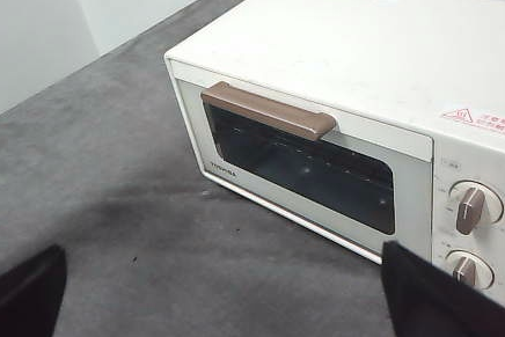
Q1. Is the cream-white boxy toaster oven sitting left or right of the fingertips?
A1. Right.

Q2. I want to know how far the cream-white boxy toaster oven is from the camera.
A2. 39.2 centimetres.

